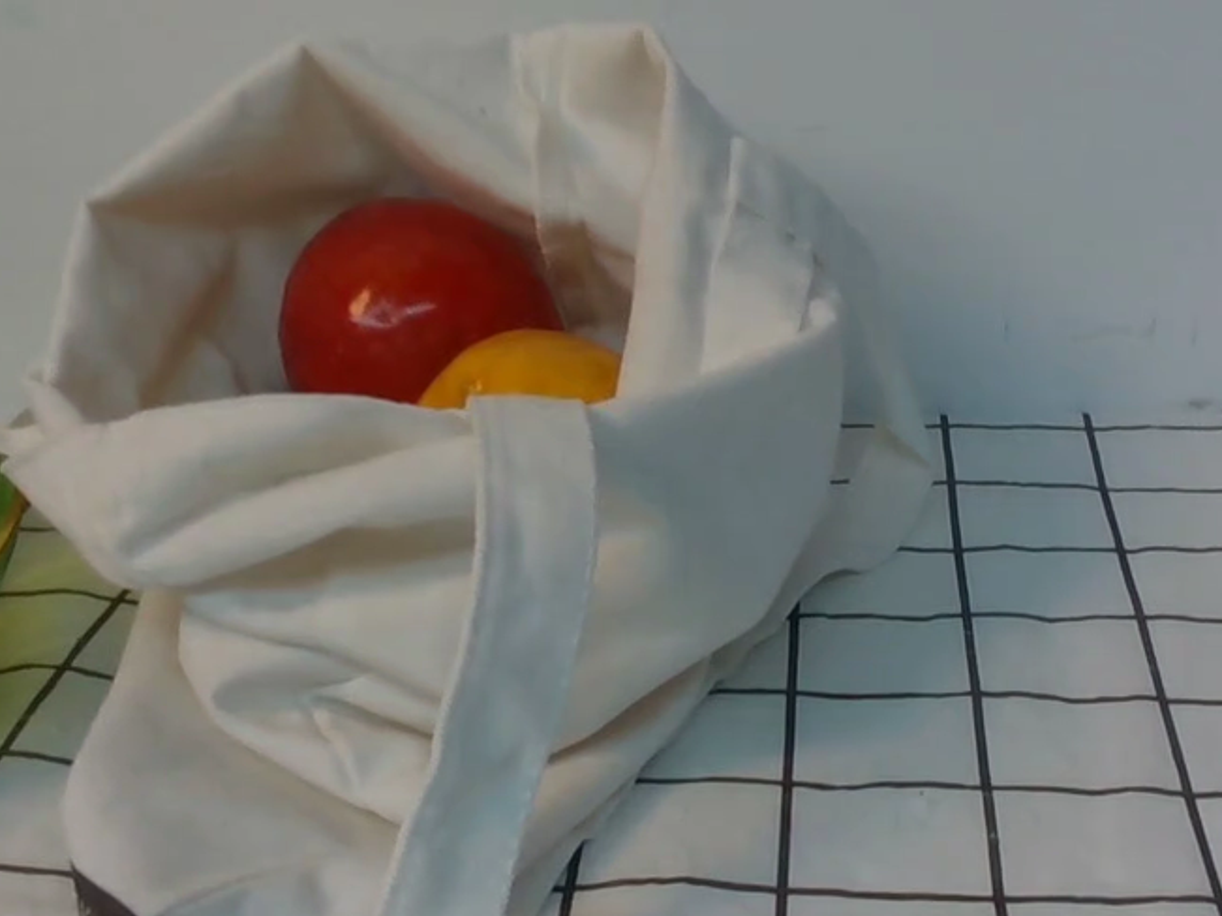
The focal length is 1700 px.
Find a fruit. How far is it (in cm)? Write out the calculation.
Pixel: (522, 370)
Edge pixels: (442, 370), (621, 365)
Apparent size = sqrt((621 - 442)**2 + (370 - 365)**2) = 179 px
Actual size ~ 4.9 cm
Depth = focal length * actual size / apparent size = 1700 * 4.9 / 179 = 46.5 cm
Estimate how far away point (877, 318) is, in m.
0.513
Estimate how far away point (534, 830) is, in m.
0.377
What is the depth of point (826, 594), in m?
0.506
